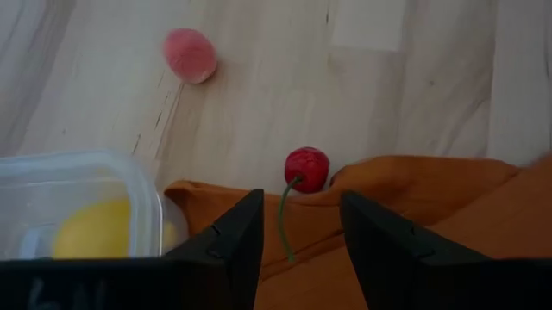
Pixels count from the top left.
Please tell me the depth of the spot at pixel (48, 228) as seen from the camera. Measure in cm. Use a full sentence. The camera is separated from the spot at pixel (48, 228) by 17.9 cm.
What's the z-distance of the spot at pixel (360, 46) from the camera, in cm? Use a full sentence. The range from the camera to the spot at pixel (360, 46) is 17.3 cm.
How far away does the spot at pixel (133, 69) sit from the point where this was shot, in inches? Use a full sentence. The distance between the lens and the spot at pixel (133, 69) is 7.7 in.
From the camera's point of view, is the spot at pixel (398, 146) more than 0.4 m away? No.
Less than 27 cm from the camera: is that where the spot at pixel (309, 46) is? Yes.
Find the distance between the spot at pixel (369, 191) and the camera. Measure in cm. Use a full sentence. Along the camera's viewing axis, the spot at pixel (369, 191) is 14.1 cm out.
